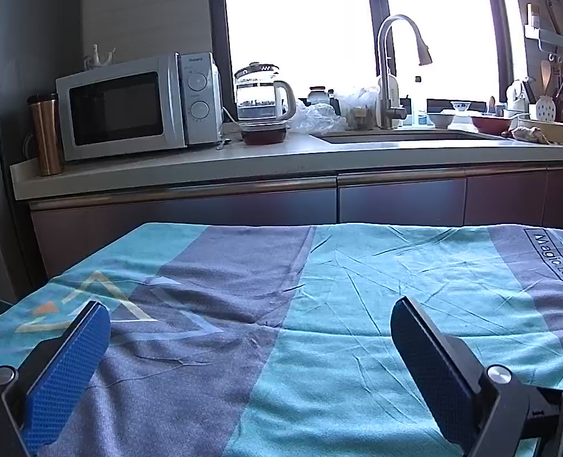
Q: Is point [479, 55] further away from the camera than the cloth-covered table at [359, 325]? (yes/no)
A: yes
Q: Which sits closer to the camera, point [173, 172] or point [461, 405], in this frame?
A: I'd say point [461, 405].
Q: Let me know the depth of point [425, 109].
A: Close to 48.1 in.
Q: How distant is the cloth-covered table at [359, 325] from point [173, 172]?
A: I'd say 20.5 in.
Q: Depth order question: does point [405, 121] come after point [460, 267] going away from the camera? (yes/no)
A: yes
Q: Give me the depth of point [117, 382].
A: Approximately 8.7 in.
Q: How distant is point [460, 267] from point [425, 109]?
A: Around 41.5 in.
